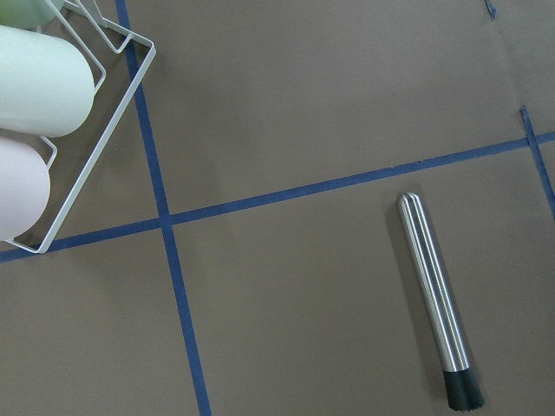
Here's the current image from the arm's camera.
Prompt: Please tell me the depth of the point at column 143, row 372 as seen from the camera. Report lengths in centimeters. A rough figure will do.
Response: 36

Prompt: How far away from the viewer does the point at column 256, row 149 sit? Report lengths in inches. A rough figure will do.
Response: 16

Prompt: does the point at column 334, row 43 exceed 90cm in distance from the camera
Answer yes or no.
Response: No

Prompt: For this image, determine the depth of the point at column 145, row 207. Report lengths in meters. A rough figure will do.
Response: 0.38

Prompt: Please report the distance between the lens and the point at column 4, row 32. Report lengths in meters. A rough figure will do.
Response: 0.24

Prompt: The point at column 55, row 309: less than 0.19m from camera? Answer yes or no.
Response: No

